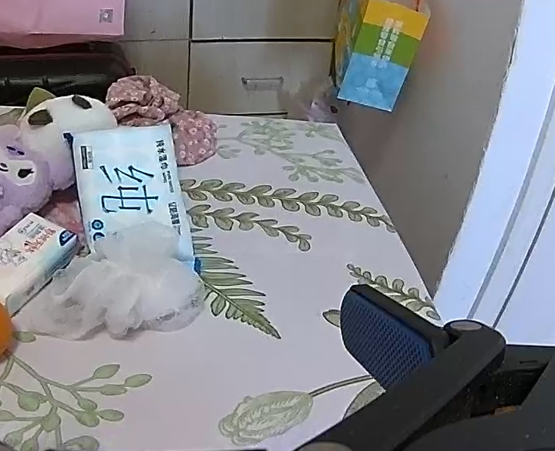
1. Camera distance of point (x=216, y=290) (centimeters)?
About 37.6 cm from the camera.
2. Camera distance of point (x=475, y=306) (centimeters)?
About 94.9 cm from the camera.
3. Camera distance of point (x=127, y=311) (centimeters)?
About 31.6 cm from the camera.
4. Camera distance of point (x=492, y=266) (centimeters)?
About 89.8 cm from the camera.
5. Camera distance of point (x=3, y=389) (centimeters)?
About 27.9 cm from the camera.
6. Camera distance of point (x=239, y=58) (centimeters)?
About 127.9 cm from the camera.
